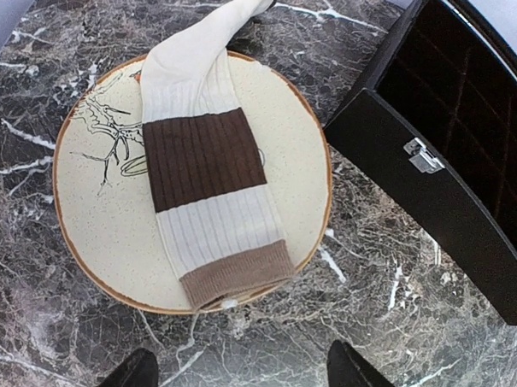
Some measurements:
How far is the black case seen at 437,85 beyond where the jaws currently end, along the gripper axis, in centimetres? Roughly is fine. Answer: 22 cm.
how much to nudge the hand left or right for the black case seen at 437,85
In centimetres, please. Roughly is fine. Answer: 22 cm right.
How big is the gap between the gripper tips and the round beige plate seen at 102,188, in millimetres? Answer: 154 mm.
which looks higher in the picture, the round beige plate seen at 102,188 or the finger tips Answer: The round beige plate seen at 102,188.
